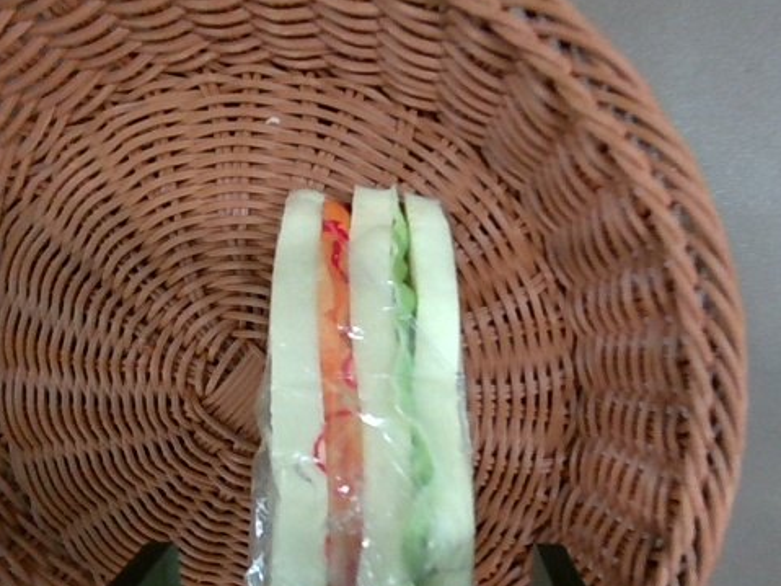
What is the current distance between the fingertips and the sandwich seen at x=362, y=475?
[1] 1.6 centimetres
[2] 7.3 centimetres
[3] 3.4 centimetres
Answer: 3
